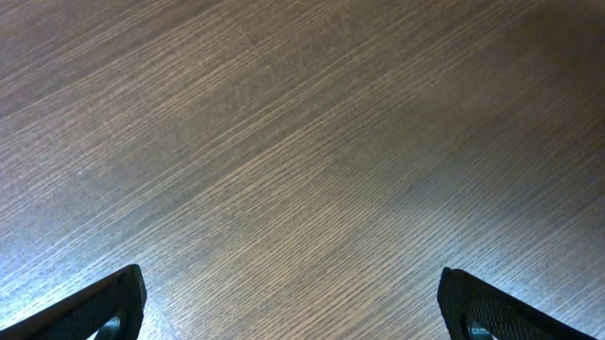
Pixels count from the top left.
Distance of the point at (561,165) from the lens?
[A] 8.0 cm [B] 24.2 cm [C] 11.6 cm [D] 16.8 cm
[B] 24.2 cm
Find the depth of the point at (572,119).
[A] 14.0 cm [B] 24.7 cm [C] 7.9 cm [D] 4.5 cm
[B] 24.7 cm
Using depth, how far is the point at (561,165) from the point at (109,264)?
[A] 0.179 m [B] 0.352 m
[B] 0.352 m
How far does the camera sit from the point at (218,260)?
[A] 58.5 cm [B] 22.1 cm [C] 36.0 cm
[B] 22.1 cm
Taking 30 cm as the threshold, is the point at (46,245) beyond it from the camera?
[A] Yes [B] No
[B] No
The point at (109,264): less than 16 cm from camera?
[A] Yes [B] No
[B] No
